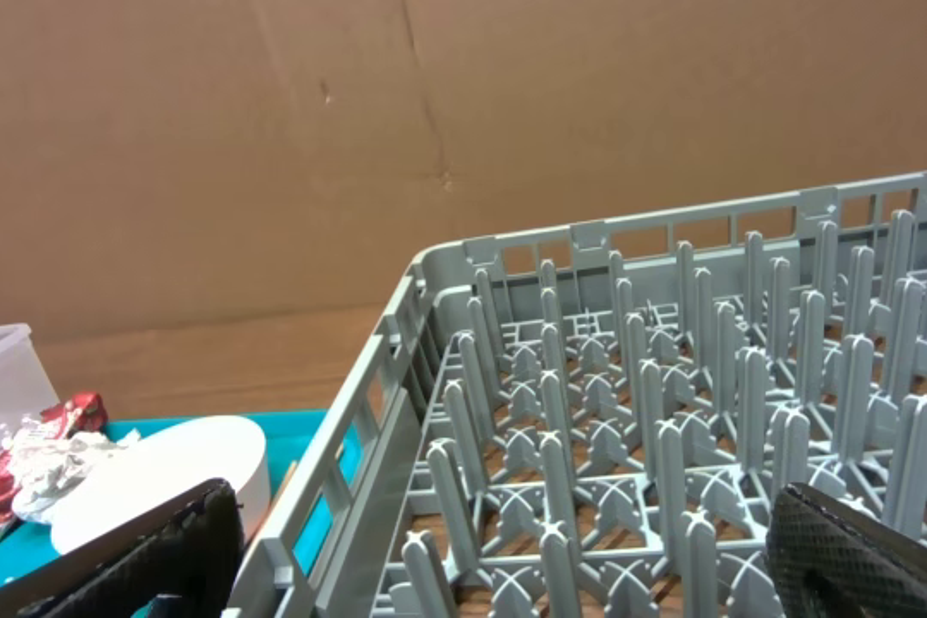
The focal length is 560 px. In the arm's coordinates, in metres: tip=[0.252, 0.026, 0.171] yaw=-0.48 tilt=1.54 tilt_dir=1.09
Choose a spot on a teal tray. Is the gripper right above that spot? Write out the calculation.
Teal tray: pixel (24, 551)
Going straight down, the gripper lands: below the image
Offset right in the image ~ -0.358 m
Offset up in the image ~ 0.187 m
Image right, in the arm's axes = (cos(yaw), sin(yaw)) = (cos(-0.48), sin(-0.48)) = (0.887, -0.462)
Image up, in the arm's axes = (-sin(yaw), cos(yaw)) = (0.462, 0.887)
Move = offset right * image right + offset up * image up = -0.358 * (0.887, -0.462) + 0.187 * (0.462, 0.887) = (-0.231, 0.331) m
Target = tip + move = (0.252, 0.026) + (-0.231, 0.331) = (0.021, 0.357) m
Distance to move = sqrt((-0.231)**2 + 0.331**2) = 0.404 m
Lined up (within 0.02 m)? 0.404 >= 0.02, so no
